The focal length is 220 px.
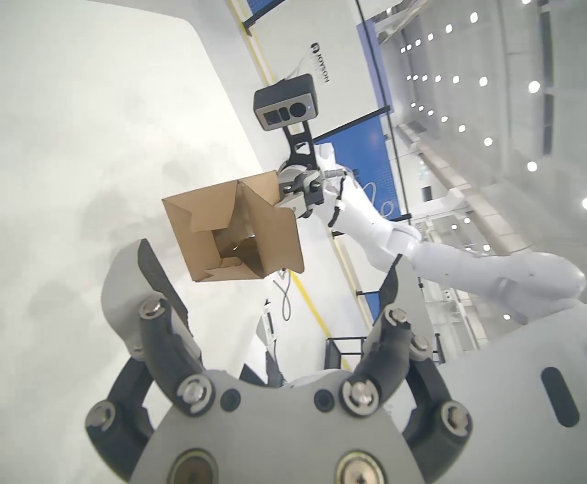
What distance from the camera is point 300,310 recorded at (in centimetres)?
208.4

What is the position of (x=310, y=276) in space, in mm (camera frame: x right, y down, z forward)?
(343, 341, 2500)

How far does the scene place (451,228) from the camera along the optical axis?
16.545ft

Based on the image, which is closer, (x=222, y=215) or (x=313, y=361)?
(x=222, y=215)

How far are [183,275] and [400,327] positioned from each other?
0.318 m

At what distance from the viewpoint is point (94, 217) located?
237 mm

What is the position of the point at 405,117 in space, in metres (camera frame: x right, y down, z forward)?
(3.374, -3.466, 5.721)

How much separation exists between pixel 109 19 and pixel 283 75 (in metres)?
2.771

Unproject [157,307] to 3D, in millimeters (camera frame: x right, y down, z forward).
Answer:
(-41, 21, 73)

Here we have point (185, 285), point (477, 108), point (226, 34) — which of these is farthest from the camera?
point (477, 108)

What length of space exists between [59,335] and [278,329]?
62.90 inches

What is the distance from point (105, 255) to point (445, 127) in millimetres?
7264

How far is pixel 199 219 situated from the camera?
17.4 centimetres

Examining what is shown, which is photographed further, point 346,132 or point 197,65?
point 346,132

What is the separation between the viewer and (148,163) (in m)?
0.312

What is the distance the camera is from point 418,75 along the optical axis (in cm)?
511.3

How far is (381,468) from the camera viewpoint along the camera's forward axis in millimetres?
43

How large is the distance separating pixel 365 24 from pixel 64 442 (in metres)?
3.243

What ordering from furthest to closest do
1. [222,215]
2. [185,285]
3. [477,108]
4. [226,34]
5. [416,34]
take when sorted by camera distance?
[416,34] → [477,108] → [226,34] → [185,285] → [222,215]

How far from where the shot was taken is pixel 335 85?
238.4cm

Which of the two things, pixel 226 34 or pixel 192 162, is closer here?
pixel 192 162

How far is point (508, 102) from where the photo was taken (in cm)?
357.6

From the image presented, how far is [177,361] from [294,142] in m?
0.298
